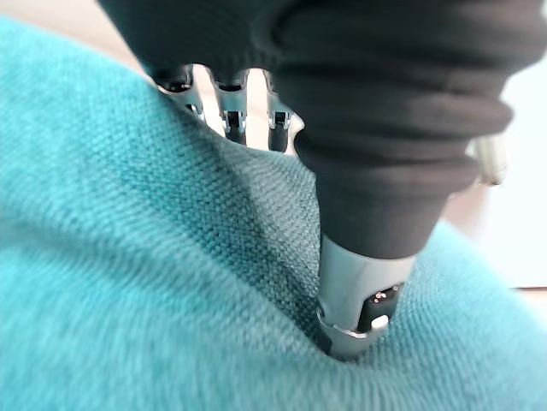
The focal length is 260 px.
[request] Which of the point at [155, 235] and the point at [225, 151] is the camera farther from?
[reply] That would be the point at [225, 151].
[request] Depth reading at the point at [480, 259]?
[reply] About 126mm.
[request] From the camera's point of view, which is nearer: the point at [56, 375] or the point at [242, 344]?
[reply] Closer: the point at [56, 375]
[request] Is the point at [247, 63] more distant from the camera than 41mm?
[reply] yes
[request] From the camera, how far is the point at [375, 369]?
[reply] Looks like 91mm.
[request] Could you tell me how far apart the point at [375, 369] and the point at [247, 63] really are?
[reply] Just about 108mm.
